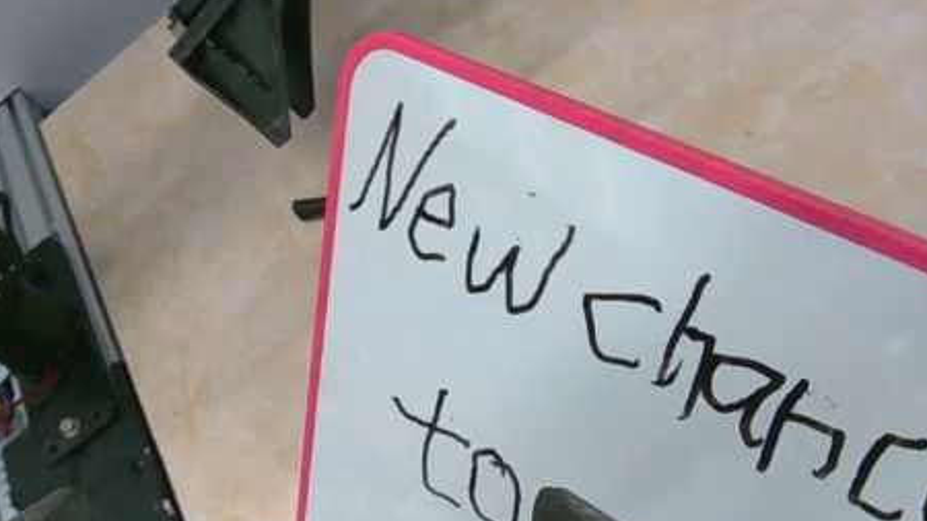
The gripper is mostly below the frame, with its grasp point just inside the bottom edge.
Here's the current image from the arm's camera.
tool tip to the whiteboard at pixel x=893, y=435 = 159 millimetres
